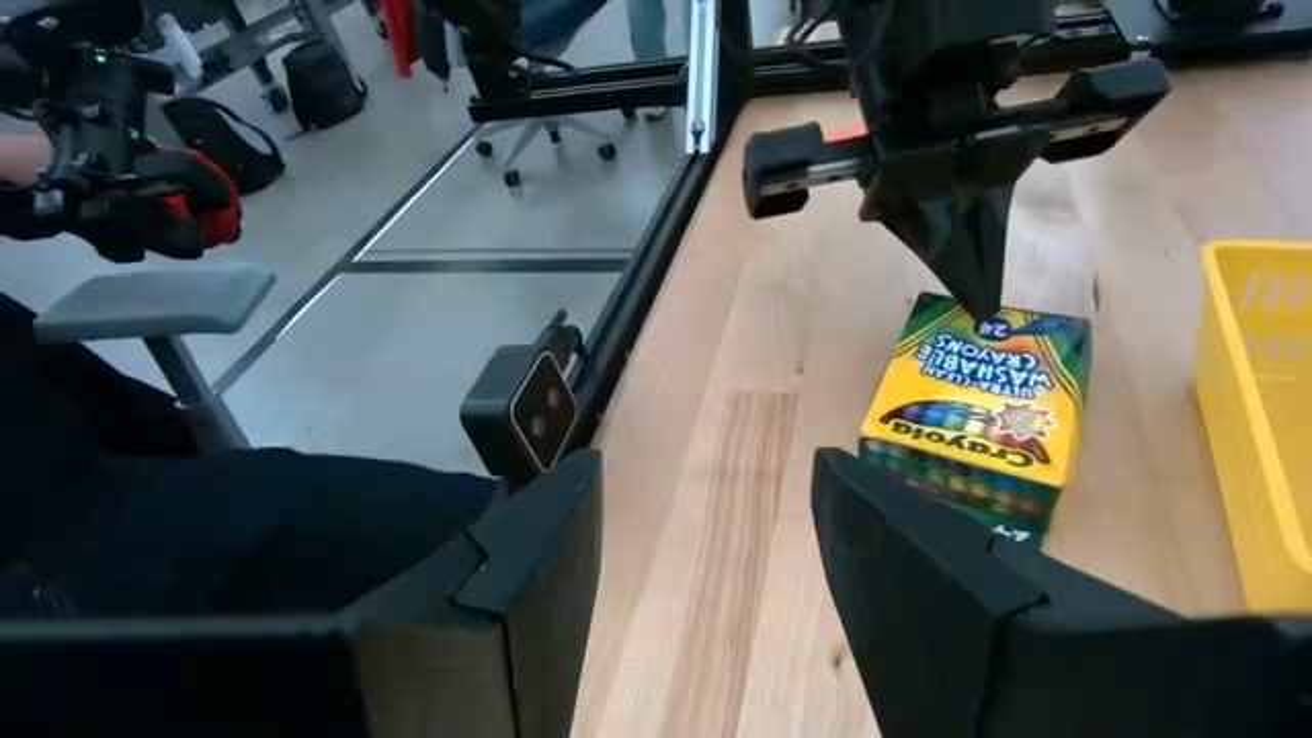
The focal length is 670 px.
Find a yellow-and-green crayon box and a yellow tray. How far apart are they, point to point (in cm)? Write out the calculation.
Yellow-and-green crayon box: pixel (976, 411), depth ≈ 25.1 cm
Yellow tray: pixel (1263, 521), depth ≈ 18.9 cm
Offset in the image plane ≈ 5.9 cm
Depth offset = 25.1 − 18.9 = 6.2 cm
Straight-line distance = √(offset in the image plane² + depth offset²) = √(5.9² + 6.2²) = 8.6 cm
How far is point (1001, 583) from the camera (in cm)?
6.3
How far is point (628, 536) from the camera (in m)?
0.281
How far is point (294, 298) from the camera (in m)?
2.251
